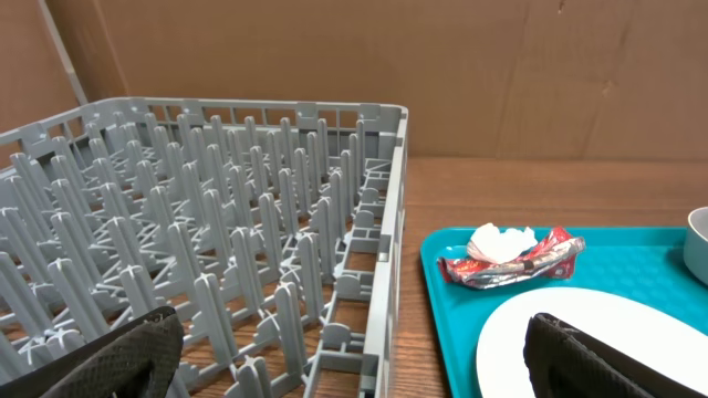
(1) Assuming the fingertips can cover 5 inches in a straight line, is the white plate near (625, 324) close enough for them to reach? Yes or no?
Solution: no
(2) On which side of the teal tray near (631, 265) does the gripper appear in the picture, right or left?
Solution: left
